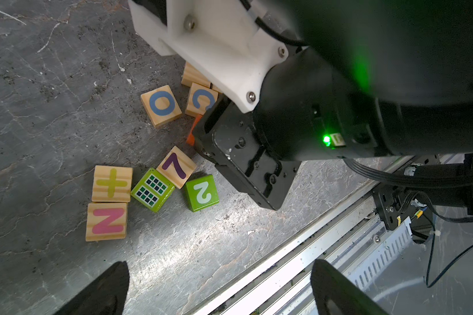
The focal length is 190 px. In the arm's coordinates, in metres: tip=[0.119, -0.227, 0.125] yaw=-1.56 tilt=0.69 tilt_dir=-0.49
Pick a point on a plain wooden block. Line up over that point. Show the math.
Plain wooden block: pixel (177, 166)
Spot straight below the gripper: (179, 231)
Error right in the picture ≈ -0.006 m
Error up in the picture ≈ 0.061 m
Picture right, in the arm's axes = (cos(yaw), sin(yaw)) = (cos(-1.56), sin(-1.56)) = (0.011, -1.000)
Picture up, in the arm's axes = (-sin(yaw), cos(yaw)) = (1.000, 0.011)
Move = error right · picture right + error up · picture up = -0.006 · (0.011, -1.000) + 0.061 · (1.000, 0.011) = (0.061, 0.007) m
Target = tip + move = (0.119, -0.227) + (0.061, 0.007) = (0.180, -0.220) m
Distance to move = √(0.061² + 0.007²) = 0.061 m
Lined up to begin with (within 0.02 m)? 0.061 ≥ 0.02, so no
